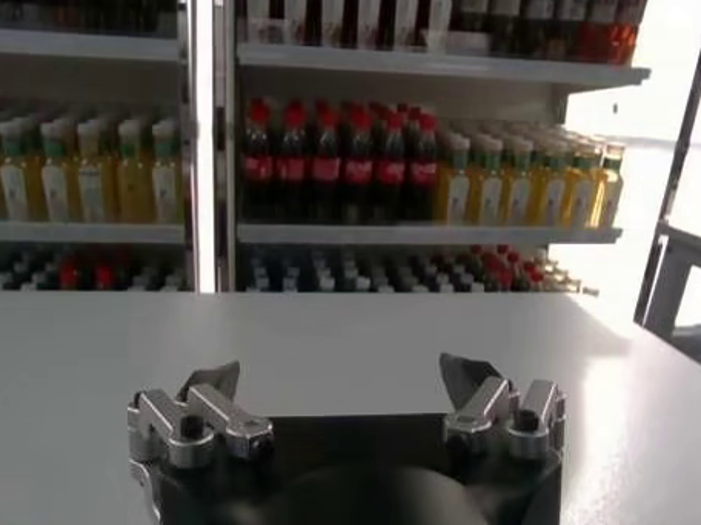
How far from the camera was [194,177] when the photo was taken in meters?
0.911

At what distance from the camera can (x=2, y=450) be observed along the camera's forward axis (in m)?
0.308

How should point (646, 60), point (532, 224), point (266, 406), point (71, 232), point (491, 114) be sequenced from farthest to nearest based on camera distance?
point (646, 60)
point (491, 114)
point (532, 224)
point (71, 232)
point (266, 406)

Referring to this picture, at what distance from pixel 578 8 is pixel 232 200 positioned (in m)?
0.817

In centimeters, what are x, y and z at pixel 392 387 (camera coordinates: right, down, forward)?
(3.3, 9.9, 40.6)

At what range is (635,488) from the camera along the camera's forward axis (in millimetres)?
321

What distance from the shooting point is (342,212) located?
1.113m

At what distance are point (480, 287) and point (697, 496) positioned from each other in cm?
87.5

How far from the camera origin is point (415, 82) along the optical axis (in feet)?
4.479

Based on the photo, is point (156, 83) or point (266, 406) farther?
point (156, 83)

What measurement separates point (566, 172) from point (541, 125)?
35.5cm

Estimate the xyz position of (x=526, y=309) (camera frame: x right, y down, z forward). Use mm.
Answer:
(192, 51, 566)

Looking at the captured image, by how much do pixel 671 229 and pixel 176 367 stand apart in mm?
997

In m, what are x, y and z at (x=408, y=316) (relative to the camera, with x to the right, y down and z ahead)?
(0.059, 0.056, 0.528)

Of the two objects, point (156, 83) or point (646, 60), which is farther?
point (646, 60)

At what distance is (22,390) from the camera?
365mm

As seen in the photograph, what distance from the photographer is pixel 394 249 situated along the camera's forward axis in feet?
4.573

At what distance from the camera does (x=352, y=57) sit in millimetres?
1001

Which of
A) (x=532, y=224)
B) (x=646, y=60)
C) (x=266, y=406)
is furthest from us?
(x=646, y=60)

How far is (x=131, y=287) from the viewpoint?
3.630 feet

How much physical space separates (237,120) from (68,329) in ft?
2.119

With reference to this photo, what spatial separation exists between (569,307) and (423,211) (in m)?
0.593

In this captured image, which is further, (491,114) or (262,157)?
(491,114)
